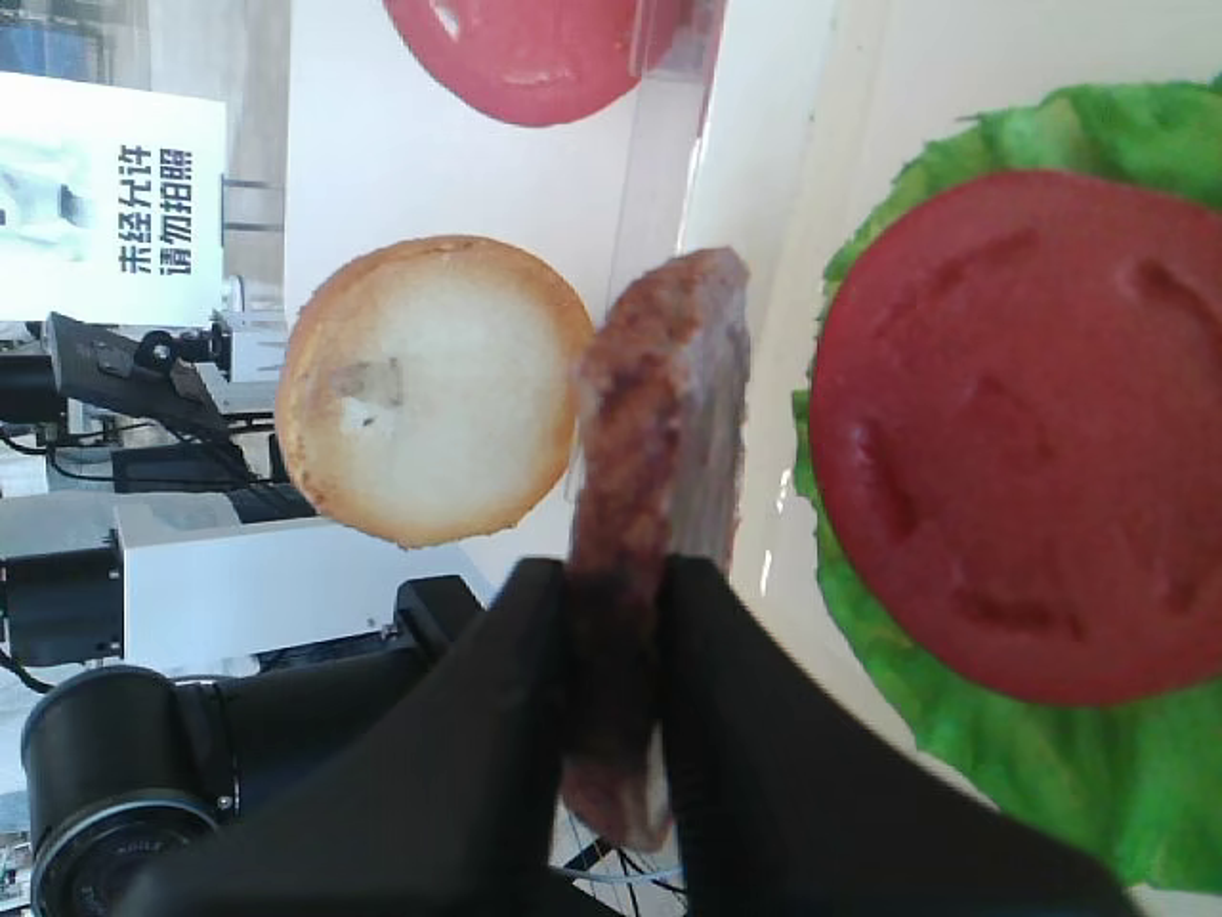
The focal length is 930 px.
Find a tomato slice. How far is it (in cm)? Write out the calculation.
Location: (1016, 405)
Opposite edges: (1015, 172), (1015, 696)
Size in pixels = 696 - 172 = 524 px
True size ≈ 7.9 cm
Distance from the camera = focal length × true size / size in pixels = 930 × 7.9 / 524 = 14.0 cm
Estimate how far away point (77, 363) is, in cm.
110.0
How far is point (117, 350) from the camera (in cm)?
117.5
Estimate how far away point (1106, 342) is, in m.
0.13
